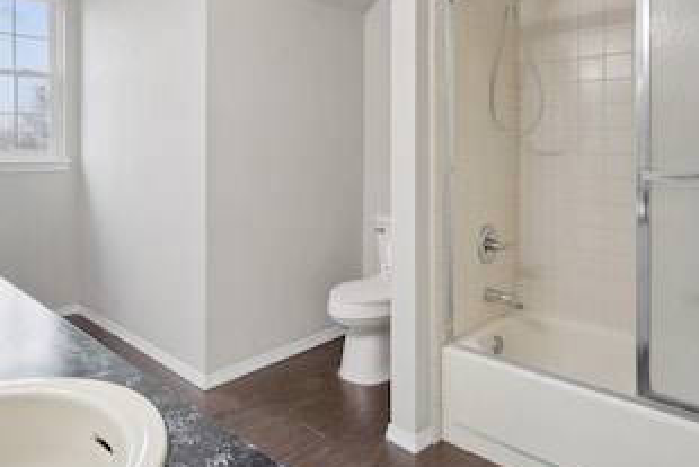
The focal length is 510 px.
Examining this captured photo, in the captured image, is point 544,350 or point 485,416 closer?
point 485,416

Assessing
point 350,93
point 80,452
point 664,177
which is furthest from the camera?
point 350,93

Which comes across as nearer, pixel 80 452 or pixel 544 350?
pixel 80 452

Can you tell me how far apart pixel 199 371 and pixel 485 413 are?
4.59ft

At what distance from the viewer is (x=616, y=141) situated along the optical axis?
240 centimetres

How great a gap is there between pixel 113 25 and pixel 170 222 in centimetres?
137

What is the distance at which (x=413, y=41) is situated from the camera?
1.96 m

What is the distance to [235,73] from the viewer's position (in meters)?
2.54

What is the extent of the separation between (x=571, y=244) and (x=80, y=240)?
3093mm

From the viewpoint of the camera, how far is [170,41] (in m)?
2.59

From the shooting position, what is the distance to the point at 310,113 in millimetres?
2954

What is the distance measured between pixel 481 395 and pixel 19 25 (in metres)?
3.52

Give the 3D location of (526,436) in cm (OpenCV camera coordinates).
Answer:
(62, 69, 202)

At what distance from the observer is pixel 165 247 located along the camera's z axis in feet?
9.23

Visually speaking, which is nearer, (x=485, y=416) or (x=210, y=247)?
(x=485, y=416)

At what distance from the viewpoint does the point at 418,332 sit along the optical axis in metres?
2.14

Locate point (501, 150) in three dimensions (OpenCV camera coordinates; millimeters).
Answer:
(742, -438, 2522)

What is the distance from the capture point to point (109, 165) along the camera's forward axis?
3.17 meters

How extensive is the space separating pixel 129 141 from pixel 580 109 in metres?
2.50

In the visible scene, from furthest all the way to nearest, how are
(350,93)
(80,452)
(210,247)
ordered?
(350,93) → (210,247) → (80,452)

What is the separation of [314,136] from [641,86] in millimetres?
1759

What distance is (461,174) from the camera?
2.21 m

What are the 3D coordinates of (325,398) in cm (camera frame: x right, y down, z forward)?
(-12, 74, 262)
